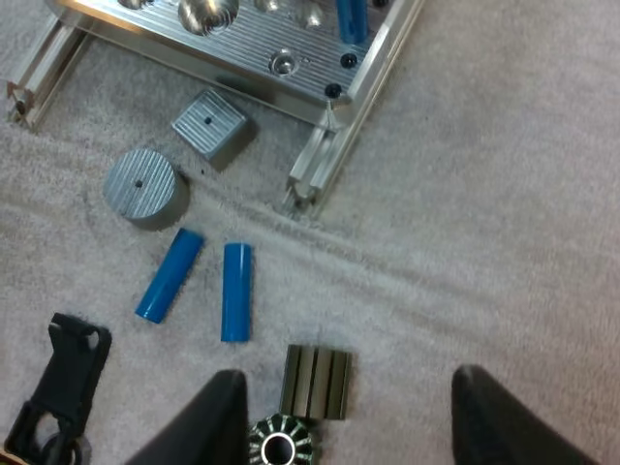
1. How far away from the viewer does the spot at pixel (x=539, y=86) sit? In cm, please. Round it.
approximately 41 cm
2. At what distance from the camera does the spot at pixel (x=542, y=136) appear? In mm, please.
approximately 400 mm
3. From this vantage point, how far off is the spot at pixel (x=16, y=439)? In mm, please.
approximately 374 mm
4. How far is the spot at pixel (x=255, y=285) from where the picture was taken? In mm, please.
approximately 396 mm
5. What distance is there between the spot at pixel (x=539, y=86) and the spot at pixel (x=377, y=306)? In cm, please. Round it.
approximately 19 cm
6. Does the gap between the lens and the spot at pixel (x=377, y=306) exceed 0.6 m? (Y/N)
N
